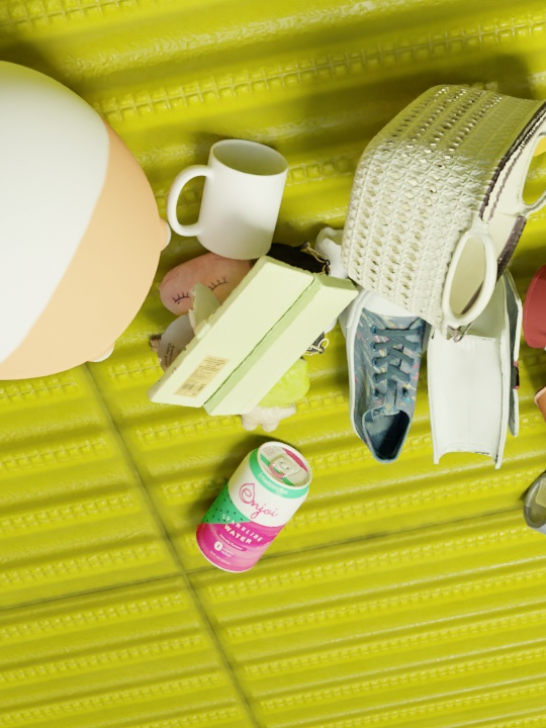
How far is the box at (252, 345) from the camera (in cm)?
88.3
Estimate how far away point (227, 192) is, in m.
0.85
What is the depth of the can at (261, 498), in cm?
114.5
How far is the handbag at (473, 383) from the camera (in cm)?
101.2
